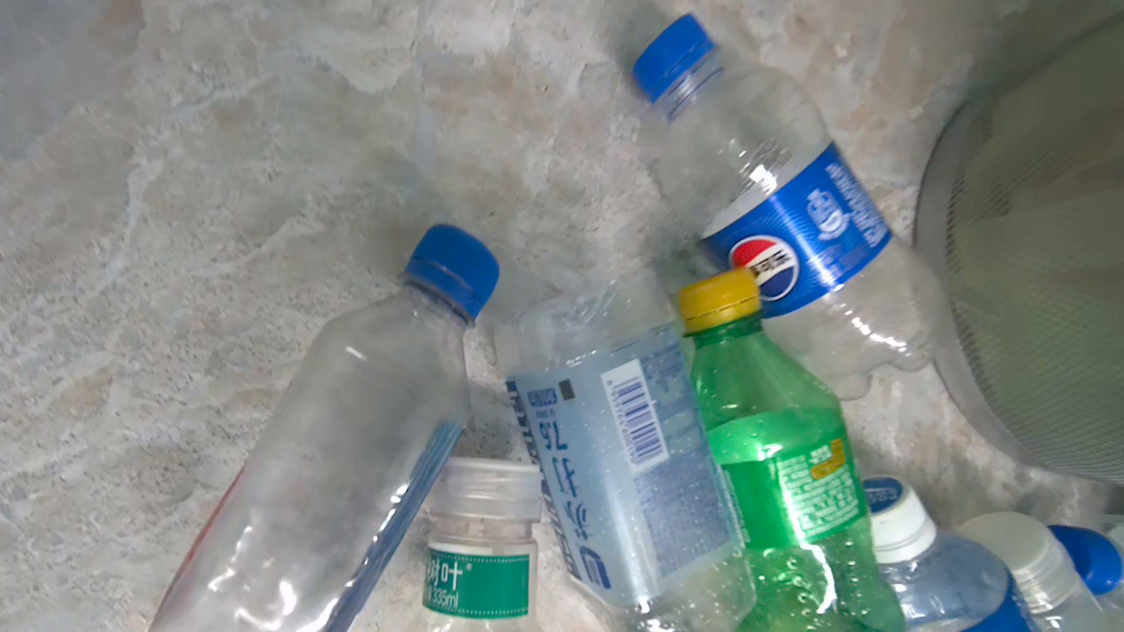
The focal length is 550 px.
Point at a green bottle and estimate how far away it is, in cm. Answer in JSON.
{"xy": [827, 617], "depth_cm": 19.8}
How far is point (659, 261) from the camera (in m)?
0.248
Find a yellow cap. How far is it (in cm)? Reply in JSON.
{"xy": [724, 299], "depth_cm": 20.6}
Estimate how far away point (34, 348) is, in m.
0.185
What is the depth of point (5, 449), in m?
0.182
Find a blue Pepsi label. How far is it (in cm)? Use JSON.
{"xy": [815, 231], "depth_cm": 20.3}
